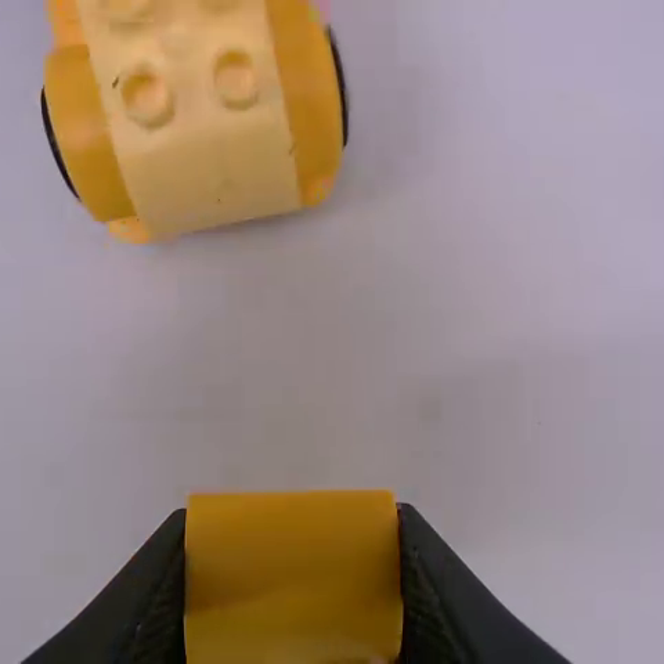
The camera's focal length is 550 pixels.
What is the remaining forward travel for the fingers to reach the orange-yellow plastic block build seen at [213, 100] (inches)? 1.2 inches forward.
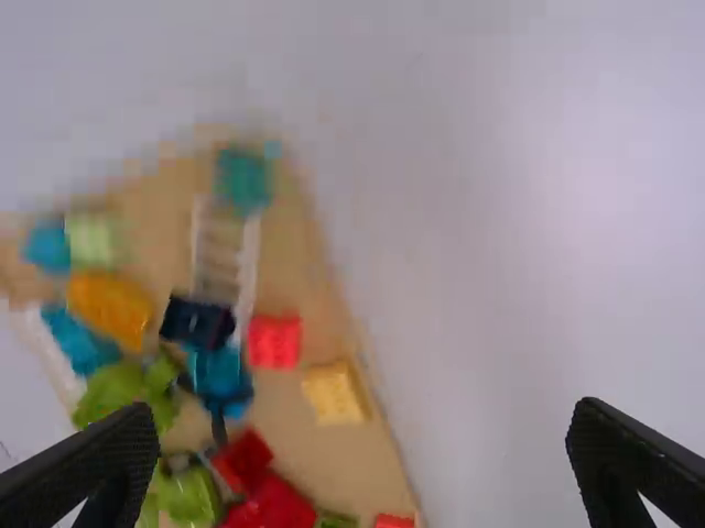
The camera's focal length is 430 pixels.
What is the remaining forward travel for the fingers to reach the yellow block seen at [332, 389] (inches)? 6.4 inches forward.
